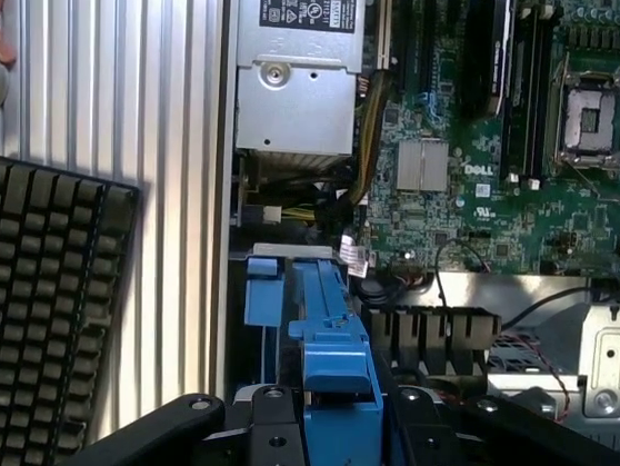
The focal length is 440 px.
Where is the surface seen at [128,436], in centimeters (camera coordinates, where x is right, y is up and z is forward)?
(-3.6, -4.1, 8.6)

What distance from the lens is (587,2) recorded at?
393mm

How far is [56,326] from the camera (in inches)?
14.17

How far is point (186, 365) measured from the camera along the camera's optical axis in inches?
15.98

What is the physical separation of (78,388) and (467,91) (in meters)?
0.41

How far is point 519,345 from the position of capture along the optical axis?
1.321ft

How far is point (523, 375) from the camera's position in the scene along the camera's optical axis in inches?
12.99

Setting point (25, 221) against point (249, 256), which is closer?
point (249, 256)

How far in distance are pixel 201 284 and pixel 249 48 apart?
0.775 feet

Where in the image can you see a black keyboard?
(33, 301)

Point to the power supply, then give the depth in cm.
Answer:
(293,89), 23.2 cm

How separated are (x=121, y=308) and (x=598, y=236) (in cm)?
44.8

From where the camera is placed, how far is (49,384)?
36.5 centimetres

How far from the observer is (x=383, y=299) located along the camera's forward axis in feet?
1.26

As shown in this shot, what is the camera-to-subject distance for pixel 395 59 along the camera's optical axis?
1.227 ft

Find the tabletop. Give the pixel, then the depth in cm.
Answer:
(142, 89), 38.7 cm

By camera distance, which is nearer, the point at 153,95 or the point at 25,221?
the point at 25,221

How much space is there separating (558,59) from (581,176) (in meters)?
0.11

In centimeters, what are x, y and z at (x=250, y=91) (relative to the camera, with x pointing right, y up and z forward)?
(-3.1, 7.5, 22.9)

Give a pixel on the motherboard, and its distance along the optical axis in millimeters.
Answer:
(498,157), 397 millimeters

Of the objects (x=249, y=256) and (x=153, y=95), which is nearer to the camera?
(x=249, y=256)
